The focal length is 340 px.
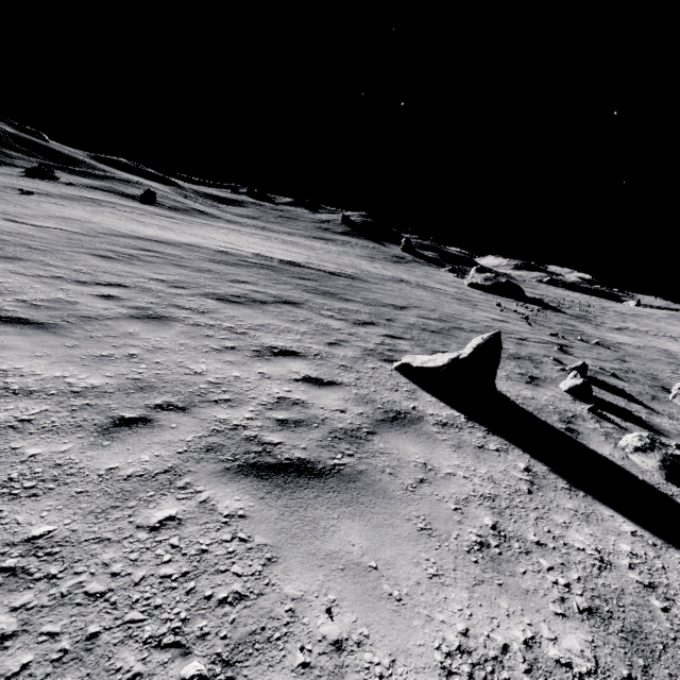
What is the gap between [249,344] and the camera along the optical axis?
5340mm

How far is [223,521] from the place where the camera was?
2113 mm

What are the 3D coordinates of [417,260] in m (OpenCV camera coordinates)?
(13.32, -13.69, 58.81)

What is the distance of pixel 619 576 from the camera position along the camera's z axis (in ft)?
8.20

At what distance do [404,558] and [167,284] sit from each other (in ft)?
25.5

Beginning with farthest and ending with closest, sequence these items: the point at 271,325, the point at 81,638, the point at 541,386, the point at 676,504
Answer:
the point at 541,386 → the point at 271,325 → the point at 676,504 → the point at 81,638

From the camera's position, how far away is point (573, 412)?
20.0 feet

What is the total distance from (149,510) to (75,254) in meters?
9.13

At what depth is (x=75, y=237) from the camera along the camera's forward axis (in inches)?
428

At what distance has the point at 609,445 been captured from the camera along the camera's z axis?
16.4 ft

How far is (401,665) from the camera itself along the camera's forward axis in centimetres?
159

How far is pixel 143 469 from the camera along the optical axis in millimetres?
2357

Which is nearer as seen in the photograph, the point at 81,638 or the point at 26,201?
the point at 81,638

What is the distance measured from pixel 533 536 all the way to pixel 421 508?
92 cm

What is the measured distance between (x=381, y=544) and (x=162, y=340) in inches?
152

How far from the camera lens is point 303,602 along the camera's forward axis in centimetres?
176

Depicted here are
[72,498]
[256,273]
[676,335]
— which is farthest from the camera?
[676,335]

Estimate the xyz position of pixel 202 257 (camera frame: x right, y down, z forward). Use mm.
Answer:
(-5315, -3181, 13133)

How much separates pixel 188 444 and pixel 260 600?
4.51 feet

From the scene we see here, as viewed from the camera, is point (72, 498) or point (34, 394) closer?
point (72, 498)

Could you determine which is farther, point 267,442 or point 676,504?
point 676,504

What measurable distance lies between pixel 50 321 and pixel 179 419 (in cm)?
282

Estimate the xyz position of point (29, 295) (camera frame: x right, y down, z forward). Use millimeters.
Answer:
(-4606, -654, 5039)
